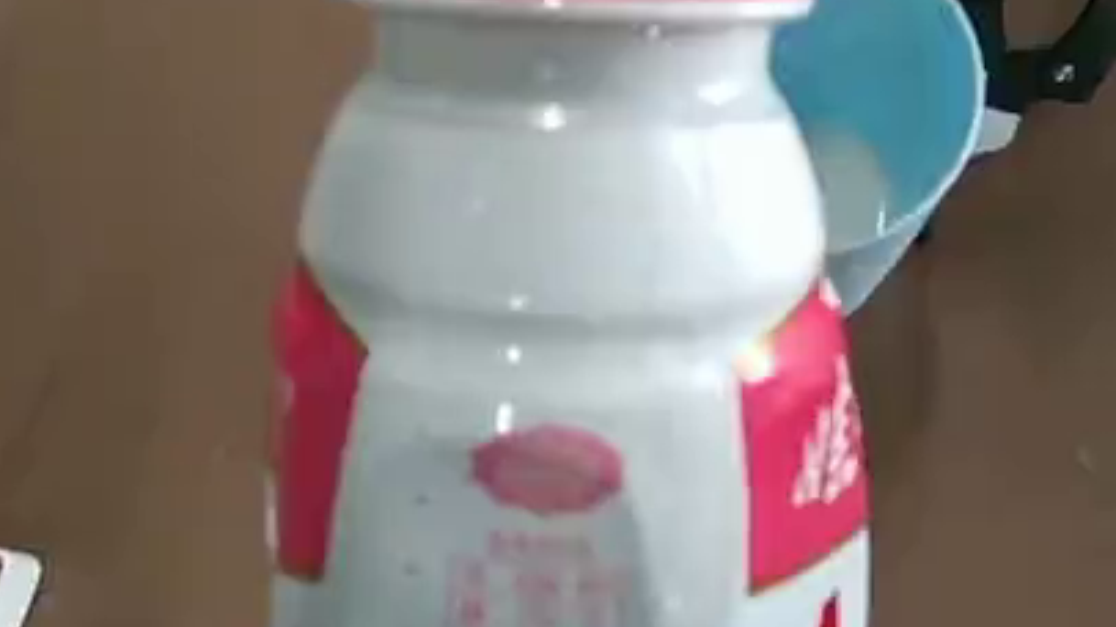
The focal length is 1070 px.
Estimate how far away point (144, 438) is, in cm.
28.1
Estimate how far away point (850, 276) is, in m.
0.239
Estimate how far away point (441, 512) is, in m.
0.078
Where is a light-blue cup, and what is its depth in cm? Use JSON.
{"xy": [880, 72], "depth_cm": 25.0}
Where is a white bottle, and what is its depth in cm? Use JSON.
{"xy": [567, 523], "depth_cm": 7.8}
